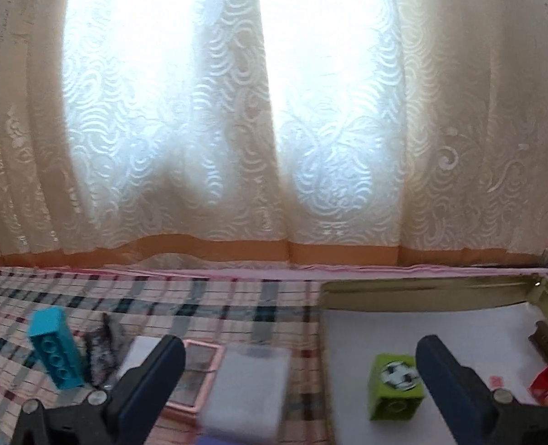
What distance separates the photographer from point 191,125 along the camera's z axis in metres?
0.299

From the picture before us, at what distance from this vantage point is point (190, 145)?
0.311m

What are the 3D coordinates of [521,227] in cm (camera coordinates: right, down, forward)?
(38.4, -0.8, 30.9)

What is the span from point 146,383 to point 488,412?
103 millimetres

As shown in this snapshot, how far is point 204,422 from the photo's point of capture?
0.466 feet

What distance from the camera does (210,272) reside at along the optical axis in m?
0.345

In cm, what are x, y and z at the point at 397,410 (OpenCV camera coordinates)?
(8.0, 12.3, 14.0)

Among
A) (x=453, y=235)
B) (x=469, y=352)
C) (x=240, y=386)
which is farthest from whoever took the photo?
(x=453, y=235)

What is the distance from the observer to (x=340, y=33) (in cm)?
23.2

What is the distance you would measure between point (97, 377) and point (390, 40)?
16.13 inches

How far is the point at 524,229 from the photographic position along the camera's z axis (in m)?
0.310

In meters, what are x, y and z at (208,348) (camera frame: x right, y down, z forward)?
(-0.057, 0.103, 0.211)

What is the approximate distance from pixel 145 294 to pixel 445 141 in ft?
1.339

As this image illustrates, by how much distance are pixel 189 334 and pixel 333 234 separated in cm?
20.3

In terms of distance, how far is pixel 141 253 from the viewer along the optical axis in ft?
1.230

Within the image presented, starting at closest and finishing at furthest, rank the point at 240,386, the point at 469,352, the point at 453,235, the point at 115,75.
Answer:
the point at 240,386
the point at 469,352
the point at 115,75
the point at 453,235

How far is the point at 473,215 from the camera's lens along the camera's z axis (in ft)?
1.018

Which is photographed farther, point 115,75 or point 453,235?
point 453,235

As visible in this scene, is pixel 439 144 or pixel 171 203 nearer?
pixel 439 144

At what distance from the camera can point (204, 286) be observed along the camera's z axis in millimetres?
321

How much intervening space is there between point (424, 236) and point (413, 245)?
2.0 centimetres

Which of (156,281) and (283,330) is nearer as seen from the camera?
(283,330)

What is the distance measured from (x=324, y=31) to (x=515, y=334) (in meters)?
0.378
